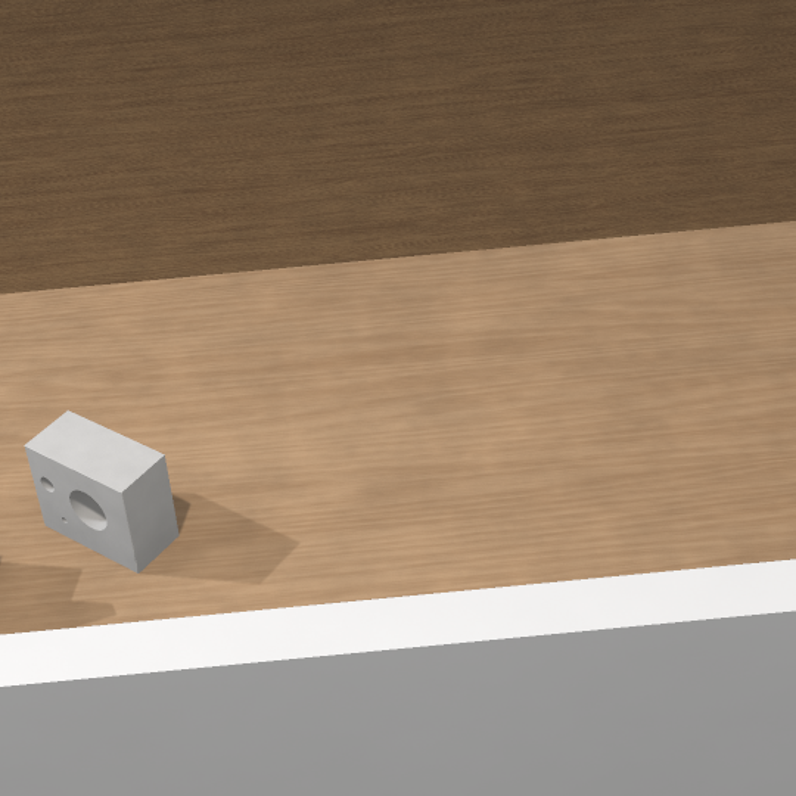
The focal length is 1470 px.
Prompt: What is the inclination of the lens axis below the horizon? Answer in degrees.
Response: 40°.

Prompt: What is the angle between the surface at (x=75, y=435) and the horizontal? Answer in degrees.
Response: 0°.

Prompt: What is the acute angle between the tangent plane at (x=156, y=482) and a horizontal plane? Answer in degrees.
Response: 90°.

